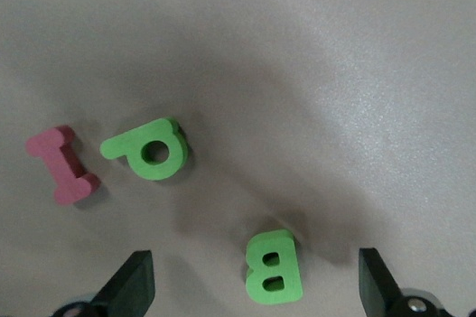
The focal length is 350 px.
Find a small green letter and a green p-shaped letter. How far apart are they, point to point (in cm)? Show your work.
Small green letter: pixel (273, 276), depth ≈ 15.4 cm
Green p-shaped letter: pixel (130, 144), depth ≈ 14.5 cm
Difference across the image ≈ 8.3 cm
Depth difference = 15.4 - 14.5 = 0.9 cm
Distance = sqrt(difference across the image^2 + depth difference^2) = sqrt(8.3^2 + 0.9^2) = 8.3 cm
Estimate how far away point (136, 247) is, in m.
0.159
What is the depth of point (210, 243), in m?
0.159
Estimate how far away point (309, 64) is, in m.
0.148
